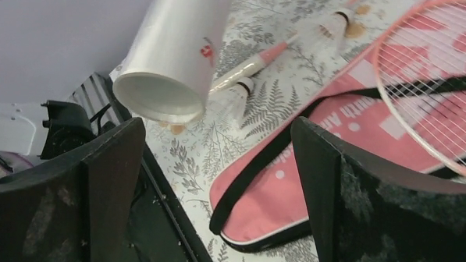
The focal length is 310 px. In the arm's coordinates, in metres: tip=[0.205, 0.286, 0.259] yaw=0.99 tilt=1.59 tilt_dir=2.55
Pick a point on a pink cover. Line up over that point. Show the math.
Pink cover: pixel (272, 206)
Spot straight below the gripper: (339, 242)
Gap right in the picture ≈ -0.058 m
Gap up in the picture ≈ 0.041 m
Picture right, in the arm's axes = (cos(yaw), sin(yaw)) = (cos(0.99), sin(0.99)) = (0.549, 0.836)
Picture up, in the arm's axes = (-sin(yaw), cos(yaw)) = (-0.836, 0.549)
Move = gap right * picture right + gap up * picture up = -0.058 * (0.549, 0.836) + 0.041 * (-0.836, 0.549) = (-0.066, -0.026) m
Goal = tip + move = (0.205, 0.286) + (-0.066, -0.026) = (0.139, 0.260) m
Distance to move = sqrt((-0.066)^2 + (-0.026)^2) = 0.071 m
Already lined up (within 0.02 m)? 0.071 >= 0.02, so no
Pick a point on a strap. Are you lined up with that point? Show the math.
Strap: pixel (277, 145)
Spot straight below the gripper: (339, 242)
Gap right in the picture ≈ -0.038 m
Gap up in the picture ≈ 0.108 m
Picture right, in the arm's axes = (cos(yaw), sin(yaw)) = (cos(0.99), sin(0.99)) = (0.549, 0.836)
Picture up, in the arm's axes = (-sin(yaw), cos(yaw)) = (-0.836, 0.549)
Move = gap right * picture right + gap up * picture up = -0.038 * (0.549, 0.836) + 0.108 * (-0.836, 0.549) = (-0.111, 0.028) m
Goal = tip + move = (0.205, 0.286) + (-0.111, 0.028) = (0.094, 0.314) m
Distance to move = sqrt((-0.111)^2 + 0.028^2) = 0.114 m
Lined up (within 0.02 m)? 0.114 >= 0.02, so no
